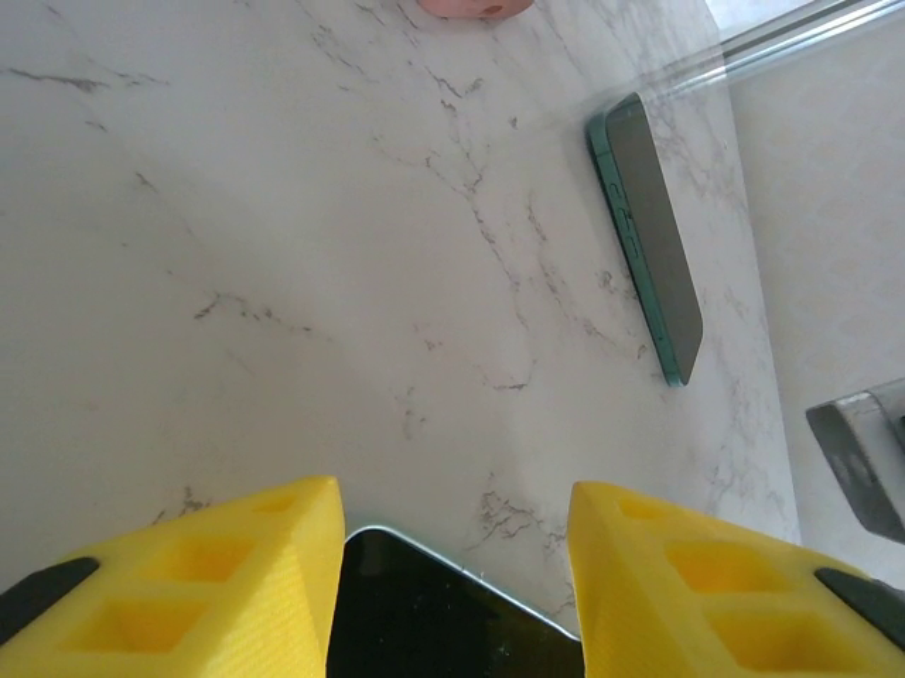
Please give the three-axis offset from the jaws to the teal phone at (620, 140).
right 0.074 m, up 0.026 m, forward 0.199 m
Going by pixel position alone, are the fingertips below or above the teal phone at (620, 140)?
below
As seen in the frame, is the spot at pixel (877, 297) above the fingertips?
yes
